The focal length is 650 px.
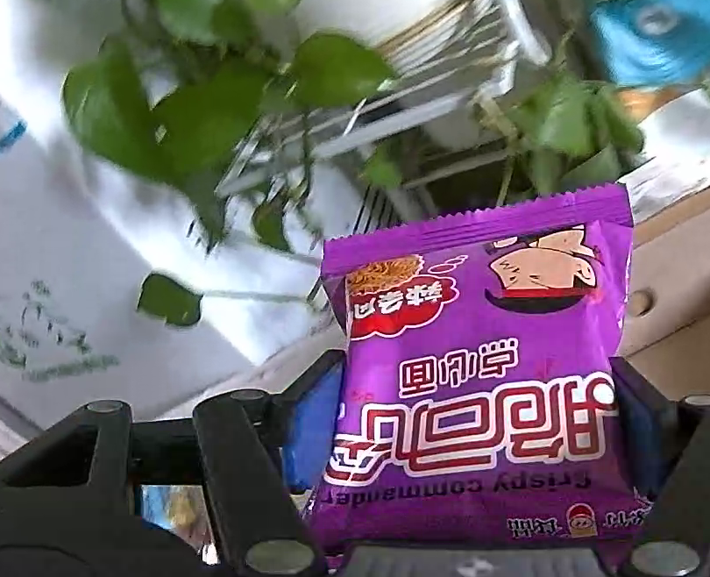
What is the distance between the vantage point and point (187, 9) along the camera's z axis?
0.315 metres

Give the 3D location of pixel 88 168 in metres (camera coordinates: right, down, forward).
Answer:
(-0.192, -0.079, 0.432)

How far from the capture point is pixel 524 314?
125 mm

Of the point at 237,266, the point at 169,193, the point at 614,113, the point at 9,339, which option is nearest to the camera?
the point at 614,113

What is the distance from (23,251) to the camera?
499 millimetres

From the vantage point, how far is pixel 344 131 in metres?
0.398

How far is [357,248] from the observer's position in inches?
6.07

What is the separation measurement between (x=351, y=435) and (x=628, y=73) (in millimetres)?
363

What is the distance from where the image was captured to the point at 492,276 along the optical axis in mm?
133

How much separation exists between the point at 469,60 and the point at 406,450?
30.3 cm

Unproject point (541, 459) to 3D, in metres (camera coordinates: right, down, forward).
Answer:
(0.031, 0.030, 0.106)

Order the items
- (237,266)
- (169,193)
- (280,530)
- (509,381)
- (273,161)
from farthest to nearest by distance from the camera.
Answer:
(237,266)
(169,193)
(273,161)
(509,381)
(280,530)

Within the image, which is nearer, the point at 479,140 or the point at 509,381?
the point at 509,381

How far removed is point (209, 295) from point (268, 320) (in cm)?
7.3

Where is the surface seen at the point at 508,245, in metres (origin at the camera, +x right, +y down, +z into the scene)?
(0.033, -0.009, 0.137)

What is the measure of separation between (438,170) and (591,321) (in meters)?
0.584

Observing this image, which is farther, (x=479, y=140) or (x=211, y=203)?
(x=479, y=140)

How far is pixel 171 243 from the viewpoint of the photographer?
19.19 inches

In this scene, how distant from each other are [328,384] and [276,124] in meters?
0.305

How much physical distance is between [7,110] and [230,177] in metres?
0.168

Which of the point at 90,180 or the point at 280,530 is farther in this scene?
the point at 90,180

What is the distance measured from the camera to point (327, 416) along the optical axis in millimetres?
122

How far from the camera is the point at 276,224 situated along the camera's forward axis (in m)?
0.589
